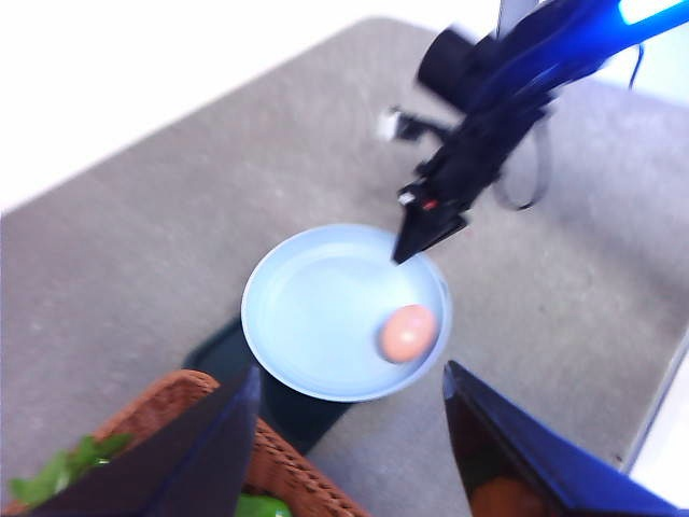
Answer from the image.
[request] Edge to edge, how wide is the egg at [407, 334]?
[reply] approximately 2.6in
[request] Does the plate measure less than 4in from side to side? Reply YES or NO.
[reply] NO
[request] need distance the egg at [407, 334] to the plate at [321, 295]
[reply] approximately 4.6in
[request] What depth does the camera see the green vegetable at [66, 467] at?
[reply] approximately 15.1in
